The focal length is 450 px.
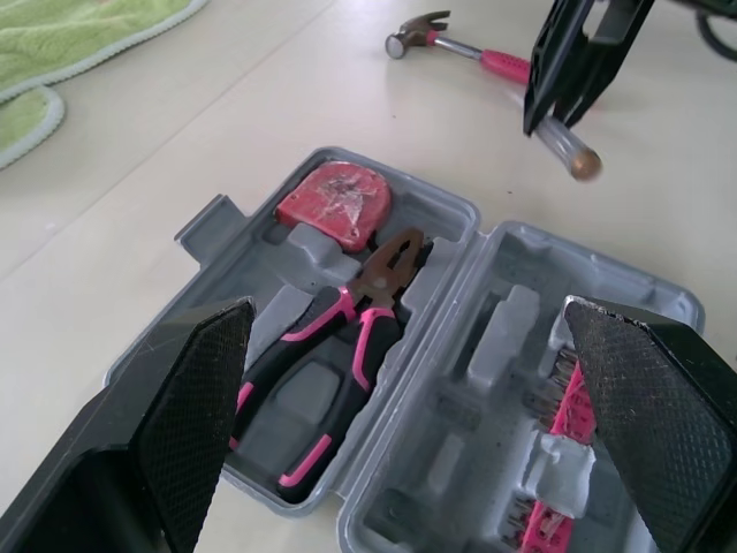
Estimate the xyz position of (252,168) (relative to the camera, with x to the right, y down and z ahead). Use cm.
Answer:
(-8.3, -7.4, 31.8)

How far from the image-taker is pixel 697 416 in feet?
0.209

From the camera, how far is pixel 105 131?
338 mm

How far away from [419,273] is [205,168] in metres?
0.173

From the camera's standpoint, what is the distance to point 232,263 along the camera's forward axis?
10.16 inches

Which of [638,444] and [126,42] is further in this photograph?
[126,42]

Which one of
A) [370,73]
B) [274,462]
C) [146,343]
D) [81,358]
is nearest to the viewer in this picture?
[146,343]

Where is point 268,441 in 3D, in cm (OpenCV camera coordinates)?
(-4.7, 7.7, 20.9)

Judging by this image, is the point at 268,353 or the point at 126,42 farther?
the point at 126,42

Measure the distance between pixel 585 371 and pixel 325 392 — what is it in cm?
14.8

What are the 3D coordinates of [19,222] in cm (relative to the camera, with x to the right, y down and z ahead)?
(-22.5, -3.3, 28.7)

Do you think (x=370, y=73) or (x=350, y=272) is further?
(x=370, y=73)

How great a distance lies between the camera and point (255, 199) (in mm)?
301

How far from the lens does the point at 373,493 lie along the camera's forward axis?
0.187 m

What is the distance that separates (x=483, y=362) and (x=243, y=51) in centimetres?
34.1

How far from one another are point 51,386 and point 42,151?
0.622 feet

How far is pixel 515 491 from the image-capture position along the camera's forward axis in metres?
0.200

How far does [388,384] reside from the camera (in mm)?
215

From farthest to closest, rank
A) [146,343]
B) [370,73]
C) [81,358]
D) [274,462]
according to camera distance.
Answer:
[370,73]
[81,358]
[274,462]
[146,343]

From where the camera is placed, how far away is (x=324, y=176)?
0.938 feet

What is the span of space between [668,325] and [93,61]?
45.1 cm

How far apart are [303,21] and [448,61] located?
14.5cm

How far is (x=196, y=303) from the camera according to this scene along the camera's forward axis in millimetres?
240
